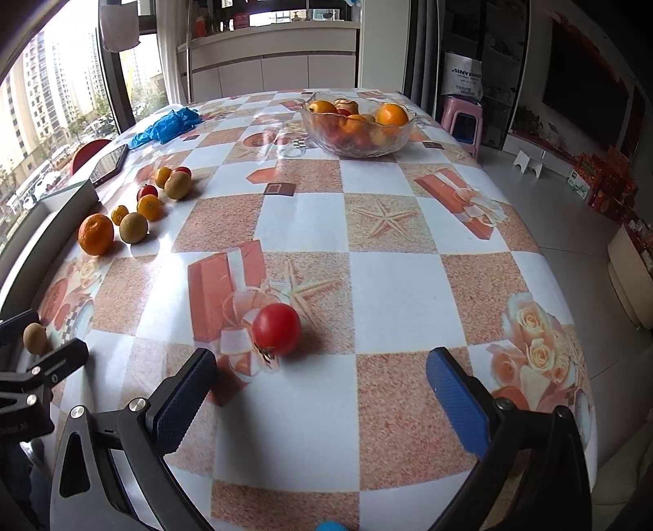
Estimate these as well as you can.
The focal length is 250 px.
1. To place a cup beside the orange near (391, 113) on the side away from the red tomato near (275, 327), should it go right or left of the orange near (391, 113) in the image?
right
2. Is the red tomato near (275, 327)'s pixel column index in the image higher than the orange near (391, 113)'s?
no
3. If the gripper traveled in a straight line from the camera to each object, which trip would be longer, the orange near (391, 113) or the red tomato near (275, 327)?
the orange
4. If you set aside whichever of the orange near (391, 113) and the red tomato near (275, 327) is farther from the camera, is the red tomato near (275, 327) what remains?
yes
